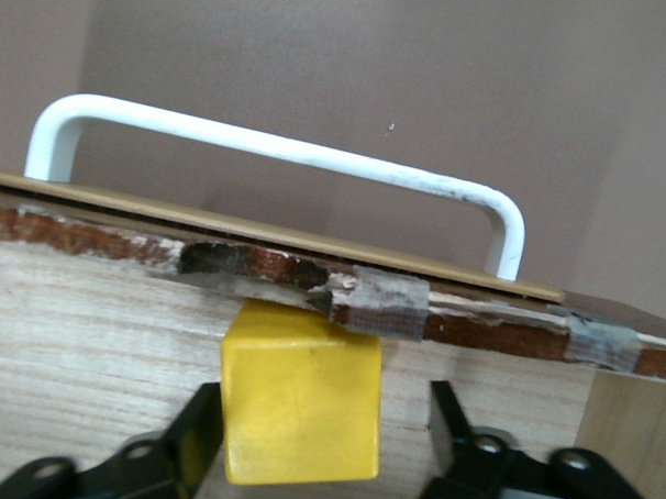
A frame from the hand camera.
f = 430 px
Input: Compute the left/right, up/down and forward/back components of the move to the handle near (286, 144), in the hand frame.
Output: Estimate: 11 millimetres left, 93 millimetres up and 17 millimetres back.
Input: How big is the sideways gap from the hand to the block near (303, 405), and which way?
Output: For the block near (303, 405): 5 millimetres left.
